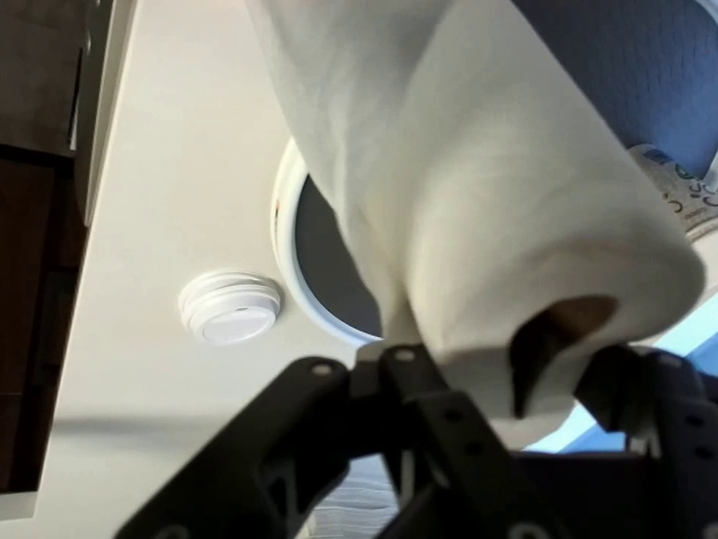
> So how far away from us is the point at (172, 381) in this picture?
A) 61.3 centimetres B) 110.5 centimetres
A)
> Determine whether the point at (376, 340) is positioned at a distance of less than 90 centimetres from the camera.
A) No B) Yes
B)
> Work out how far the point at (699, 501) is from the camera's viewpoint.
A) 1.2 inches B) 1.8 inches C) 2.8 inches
C)
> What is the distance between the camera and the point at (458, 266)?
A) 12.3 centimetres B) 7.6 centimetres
A)
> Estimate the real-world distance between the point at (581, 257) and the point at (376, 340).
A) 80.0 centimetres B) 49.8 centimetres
B)
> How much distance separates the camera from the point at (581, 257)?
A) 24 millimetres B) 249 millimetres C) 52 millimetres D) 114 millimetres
D)
